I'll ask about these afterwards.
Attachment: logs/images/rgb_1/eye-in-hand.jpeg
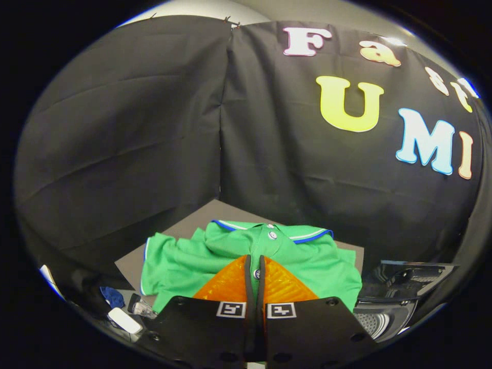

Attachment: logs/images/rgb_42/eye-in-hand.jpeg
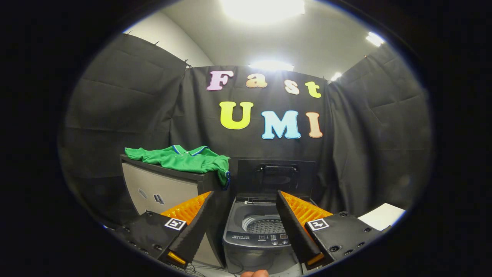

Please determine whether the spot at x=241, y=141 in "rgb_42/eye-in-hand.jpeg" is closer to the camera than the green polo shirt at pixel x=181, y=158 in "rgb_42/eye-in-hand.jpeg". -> No
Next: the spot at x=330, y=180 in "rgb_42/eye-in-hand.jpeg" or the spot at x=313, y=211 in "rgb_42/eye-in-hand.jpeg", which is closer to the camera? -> The spot at x=313, y=211 in "rgb_42/eye-in-hand.jpeg"
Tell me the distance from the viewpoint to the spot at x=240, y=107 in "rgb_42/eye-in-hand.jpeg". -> 115.3 cm
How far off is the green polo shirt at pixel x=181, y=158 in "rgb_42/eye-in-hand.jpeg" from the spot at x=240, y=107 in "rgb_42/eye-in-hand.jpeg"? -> 92.7 cm
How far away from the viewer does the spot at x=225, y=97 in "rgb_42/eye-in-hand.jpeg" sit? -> 114.9 cm
